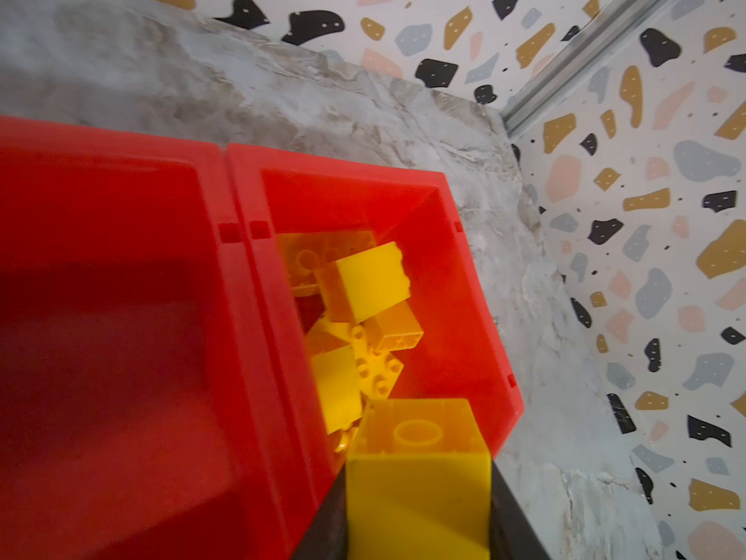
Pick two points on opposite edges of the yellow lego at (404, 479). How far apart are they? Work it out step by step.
Real size: about 3.2 cm
Edge pixels: (346, 479), (490, 479)
Size in pixels = 490 - 346 = 144 px
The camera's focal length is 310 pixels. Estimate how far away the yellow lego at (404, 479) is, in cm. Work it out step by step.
Depth = focal length * real size / size in pixels = 310 * 3.2 / 144 = 6.9 cm
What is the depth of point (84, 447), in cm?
12.5
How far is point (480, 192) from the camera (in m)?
0.356
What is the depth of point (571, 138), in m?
0.444
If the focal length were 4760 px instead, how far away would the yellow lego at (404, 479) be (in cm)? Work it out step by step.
Depth = focal length * real size / size in pixels = 4760 * 3.2 / 144 = 105.8 cm
